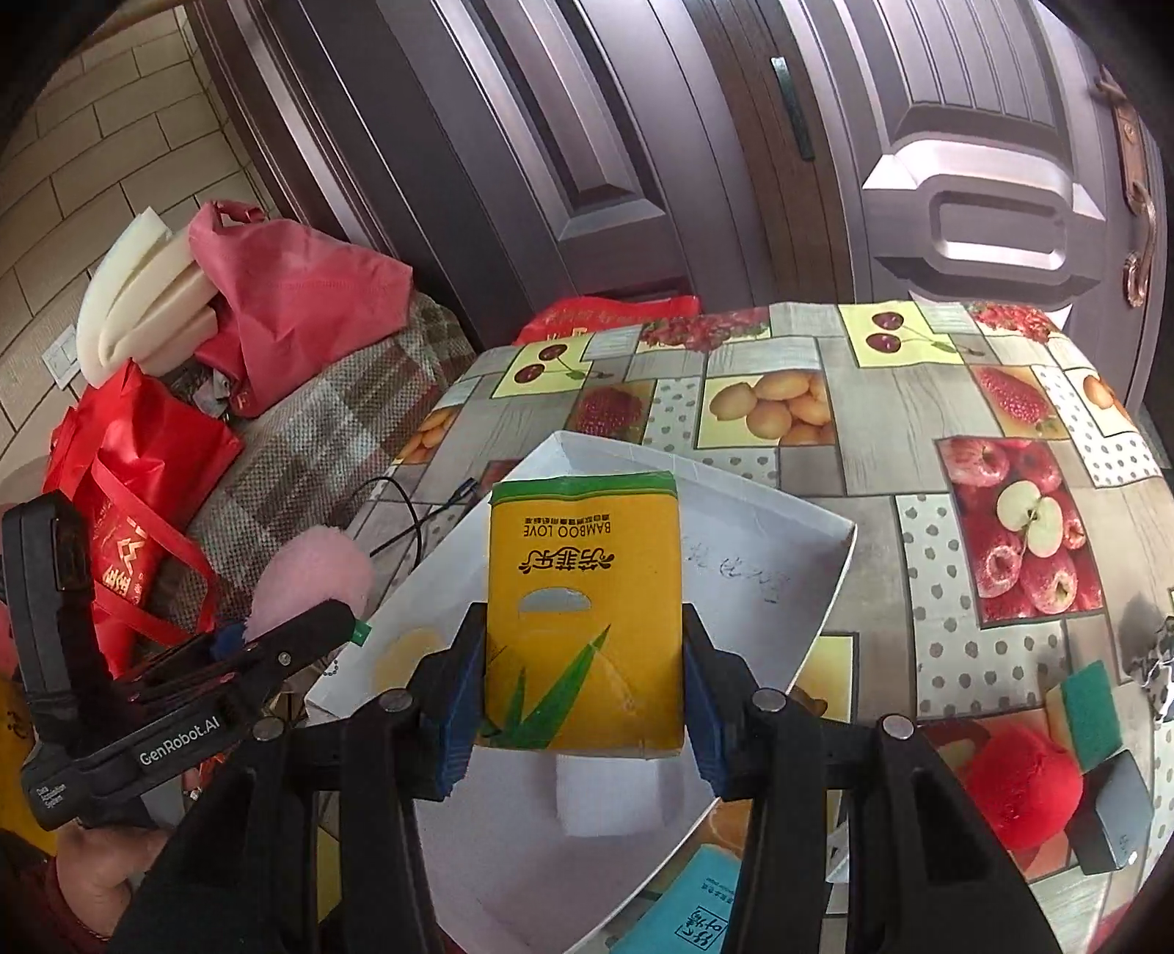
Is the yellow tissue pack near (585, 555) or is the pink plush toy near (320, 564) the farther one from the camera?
The pink plush toy

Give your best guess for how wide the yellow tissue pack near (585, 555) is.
1.8 inches

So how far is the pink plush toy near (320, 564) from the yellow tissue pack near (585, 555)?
4.9 inches

